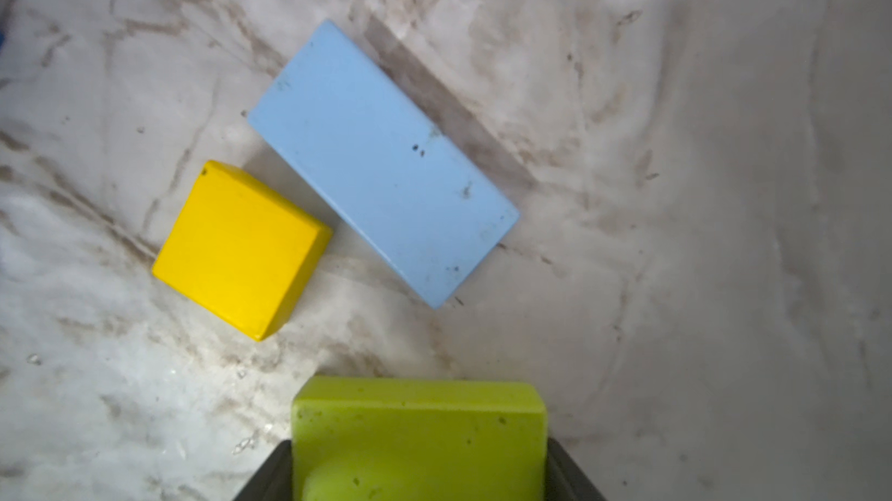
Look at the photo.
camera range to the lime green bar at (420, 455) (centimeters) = 8.5
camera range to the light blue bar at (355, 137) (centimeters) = 8.5
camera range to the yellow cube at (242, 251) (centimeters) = 8.6
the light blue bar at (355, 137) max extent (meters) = 0.061
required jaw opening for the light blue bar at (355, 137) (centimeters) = 2.9
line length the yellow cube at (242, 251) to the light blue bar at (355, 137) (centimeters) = 3.6
